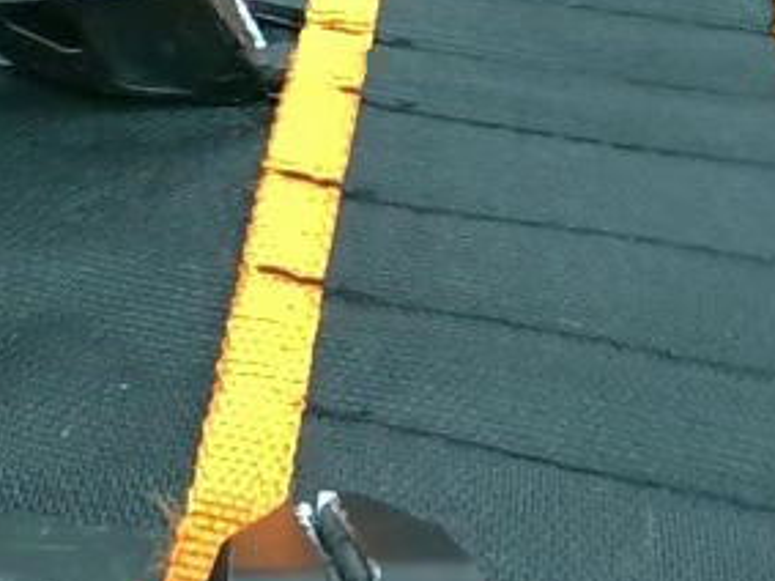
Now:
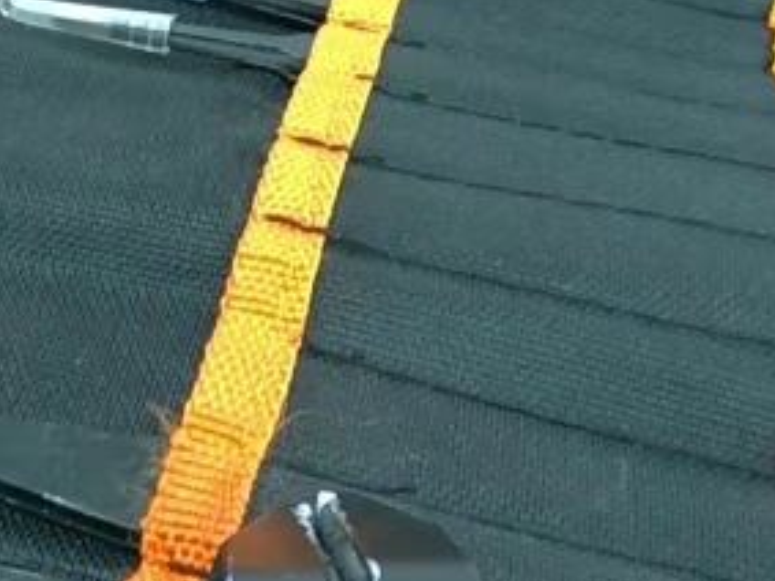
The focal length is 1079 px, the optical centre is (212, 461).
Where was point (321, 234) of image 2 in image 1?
[318, 286]
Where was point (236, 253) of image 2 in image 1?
[230, 313]
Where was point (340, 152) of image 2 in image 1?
[331, 187]
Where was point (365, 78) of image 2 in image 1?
[351, 91]
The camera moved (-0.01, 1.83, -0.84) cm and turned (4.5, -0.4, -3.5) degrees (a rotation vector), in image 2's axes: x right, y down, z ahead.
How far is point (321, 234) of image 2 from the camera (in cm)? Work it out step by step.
Match in image 1: (318, 286)
Lens distortion: small
Without the rotation = (318, 286) rotated by (-4.5, 0.4, 3.5) degrees = (332, 379)
Disparity in y = 379 − 234 = 145 px
Pixels from centre = 379 − 461 = -82 px
Depth = (focal length × move down − pixels from centre × move ahead) ÷ disparity = (1079 × 1.83 − (-82) × (-0.84)) ÷ 145 = (1974.57 − 68.88) ÷ 145 = 1905.69 ÷ 145 = 13.1 cm
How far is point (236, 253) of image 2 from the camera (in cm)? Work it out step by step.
Match in image 1: (230, 313)
Lens distortion: small
Without the rotation = (230, 313) rotated by (-4.5, 0.4, 3.5) degrees = (244, 400)
Disparity in y = 400 − 253 = 147 px
Pixels from centre = 400 − 461 = -61 px
Depth = (focal length × move down − pixels from centre × move ahead) ÷ disparity = (1079 × 1.83 − (-61) × (-0.84)) ÷ 147 = (1974.57 − 51.24) ÷ 147 = 1923.33 ÷ 147 = 13.1 cm
